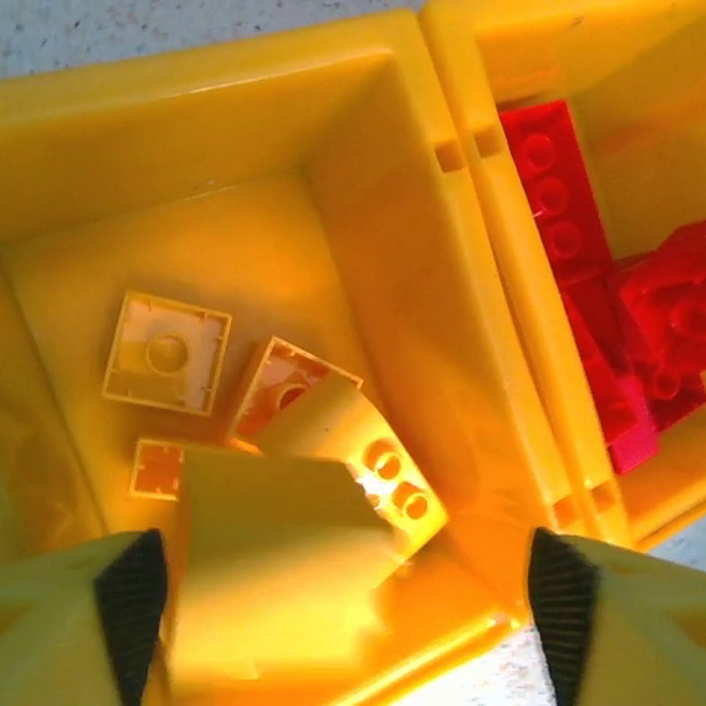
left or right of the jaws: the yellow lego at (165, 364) Left.
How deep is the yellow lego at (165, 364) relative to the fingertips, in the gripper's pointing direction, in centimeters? 8.3 cm.
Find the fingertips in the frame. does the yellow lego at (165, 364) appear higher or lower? Higher.
